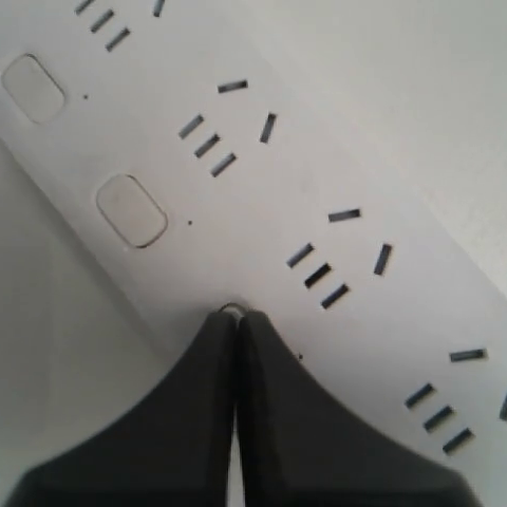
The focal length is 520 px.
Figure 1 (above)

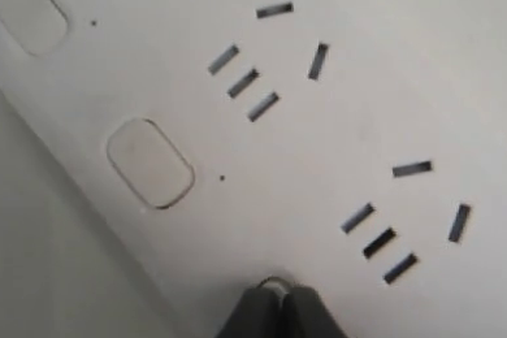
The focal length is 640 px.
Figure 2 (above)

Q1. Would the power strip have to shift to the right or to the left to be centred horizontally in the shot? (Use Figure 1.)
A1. Right.

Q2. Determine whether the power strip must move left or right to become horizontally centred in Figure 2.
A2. Right.

